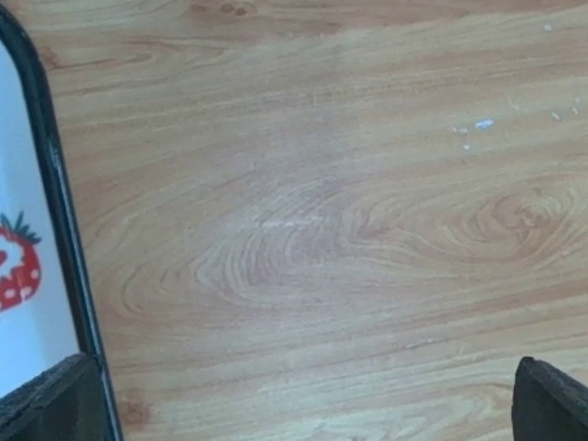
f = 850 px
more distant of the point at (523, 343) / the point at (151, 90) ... The point at (523, 343).
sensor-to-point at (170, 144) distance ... 13.3 in.
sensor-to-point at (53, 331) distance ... 12.6 in.
